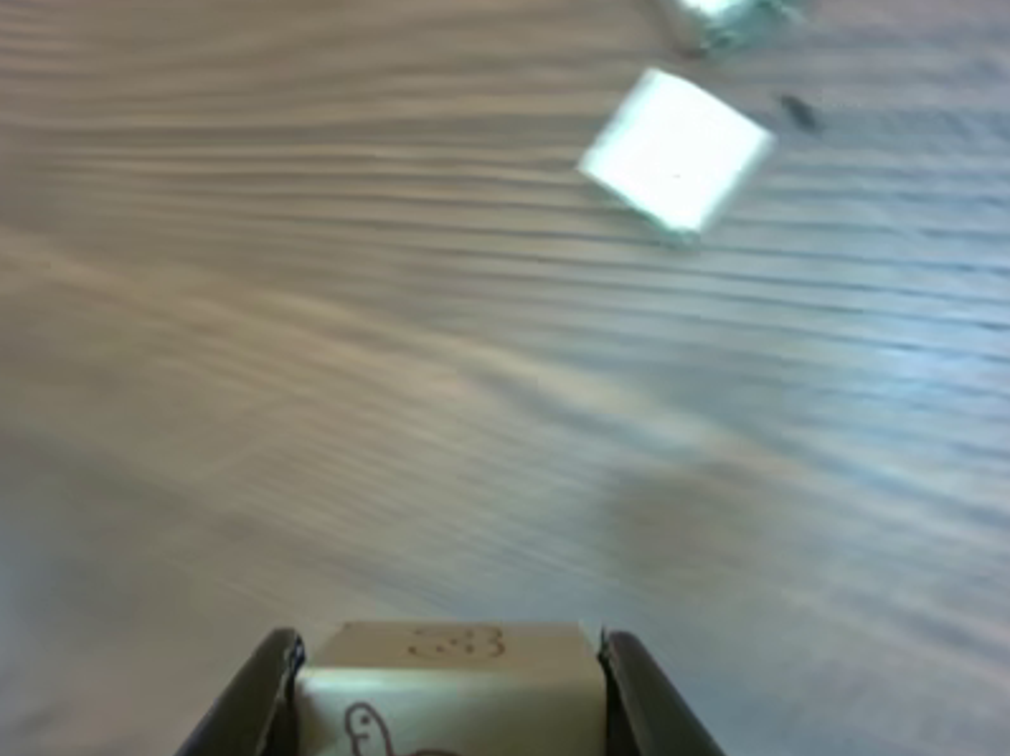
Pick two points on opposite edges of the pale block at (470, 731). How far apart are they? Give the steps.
Physical size: about 3.1 cm
Endpoints: (300, 731), (602, 731)
Apparent size = 602 - 300 = 302 px
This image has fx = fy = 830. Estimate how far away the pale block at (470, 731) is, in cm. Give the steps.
Depth = focal length * physical size / apparent size = 830 * 3.1 / 302 = 8.5 cm
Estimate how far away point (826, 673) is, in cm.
21.2
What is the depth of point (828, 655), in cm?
21.2
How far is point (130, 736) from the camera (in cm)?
28.4
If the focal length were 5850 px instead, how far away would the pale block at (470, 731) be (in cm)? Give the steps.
Depth = focal length * physical size / apparent size = 5850 * 3.1 / 302 = 60.0 cm
